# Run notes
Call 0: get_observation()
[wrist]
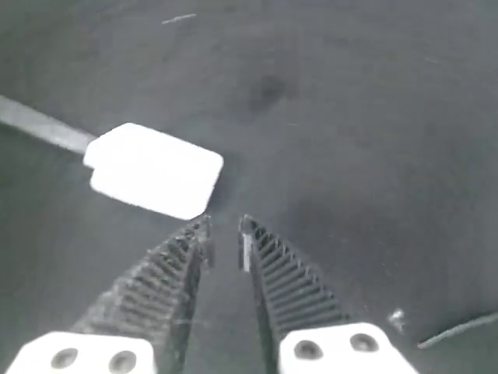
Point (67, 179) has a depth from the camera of 173mm.
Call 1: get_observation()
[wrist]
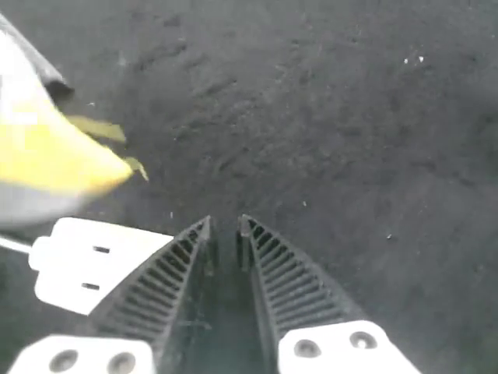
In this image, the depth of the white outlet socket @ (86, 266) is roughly 129mm.
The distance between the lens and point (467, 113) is 152mm.
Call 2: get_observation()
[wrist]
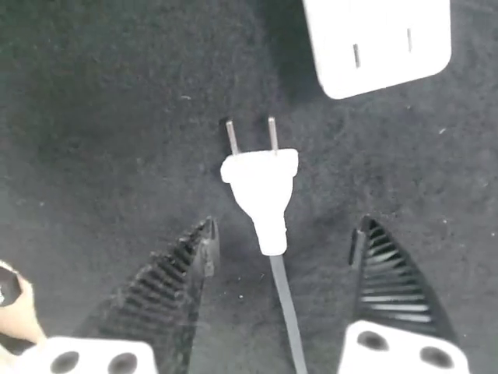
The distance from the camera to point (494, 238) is 131mm.
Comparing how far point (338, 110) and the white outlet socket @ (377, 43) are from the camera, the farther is point (338, 110).
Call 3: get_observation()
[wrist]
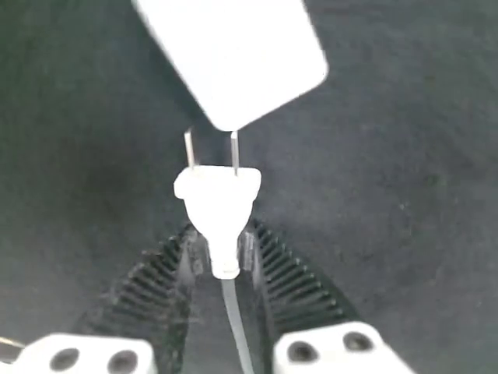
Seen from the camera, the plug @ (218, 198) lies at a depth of 108mm.
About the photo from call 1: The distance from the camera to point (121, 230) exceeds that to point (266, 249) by 24mm.
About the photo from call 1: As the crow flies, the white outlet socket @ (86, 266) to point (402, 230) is 121mm.
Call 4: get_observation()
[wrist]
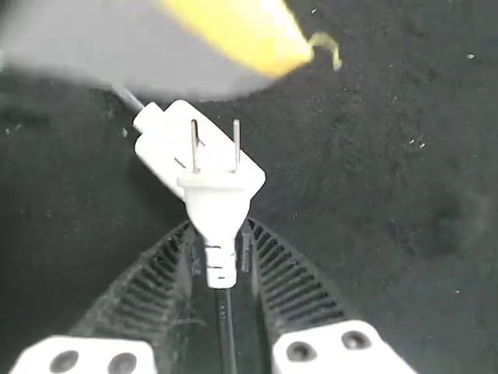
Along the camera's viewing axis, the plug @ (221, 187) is 108mm out.
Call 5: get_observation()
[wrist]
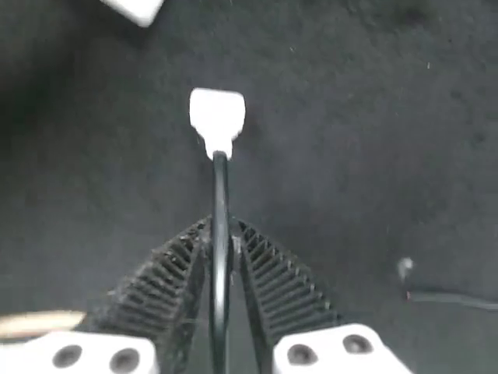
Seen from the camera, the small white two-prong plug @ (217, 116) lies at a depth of 146mm.
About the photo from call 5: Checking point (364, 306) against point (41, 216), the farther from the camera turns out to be point (364, 306).
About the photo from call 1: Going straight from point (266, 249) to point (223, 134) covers 57mm.
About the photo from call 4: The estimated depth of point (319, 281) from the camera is 93mm.
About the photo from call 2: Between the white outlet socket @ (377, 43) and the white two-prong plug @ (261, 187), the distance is 54mm.
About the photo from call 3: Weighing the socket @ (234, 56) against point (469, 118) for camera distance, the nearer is the socket @ (234, 56).
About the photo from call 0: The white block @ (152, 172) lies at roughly 158mm from the camera.
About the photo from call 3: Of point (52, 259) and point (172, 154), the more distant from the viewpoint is point (52, 259).
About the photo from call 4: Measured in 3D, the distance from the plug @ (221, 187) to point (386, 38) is 138mm.
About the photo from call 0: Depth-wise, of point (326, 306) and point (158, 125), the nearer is point (326, 306).
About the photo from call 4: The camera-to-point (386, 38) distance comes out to 188mm.
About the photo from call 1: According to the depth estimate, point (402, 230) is 141mm from the camera.
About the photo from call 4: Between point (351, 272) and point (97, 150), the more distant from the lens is point (351, 272).
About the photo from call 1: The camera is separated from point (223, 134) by 147mm.
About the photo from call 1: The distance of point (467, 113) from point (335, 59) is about 61mm.
